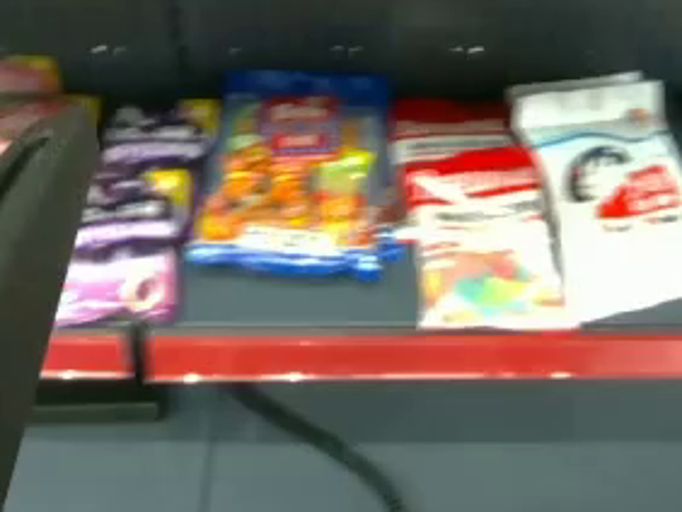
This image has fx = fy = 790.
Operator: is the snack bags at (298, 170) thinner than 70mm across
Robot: Nope.
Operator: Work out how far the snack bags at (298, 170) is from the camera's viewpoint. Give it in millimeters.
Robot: ~703mm.
